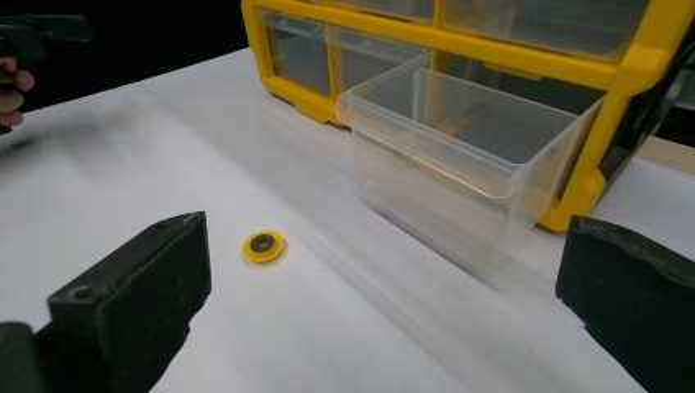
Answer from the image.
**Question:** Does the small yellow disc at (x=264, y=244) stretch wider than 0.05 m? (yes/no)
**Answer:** No

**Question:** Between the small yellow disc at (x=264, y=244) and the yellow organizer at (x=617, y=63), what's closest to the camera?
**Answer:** yellow organizer

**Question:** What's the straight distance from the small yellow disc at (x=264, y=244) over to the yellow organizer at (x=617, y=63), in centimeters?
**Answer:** 24.4

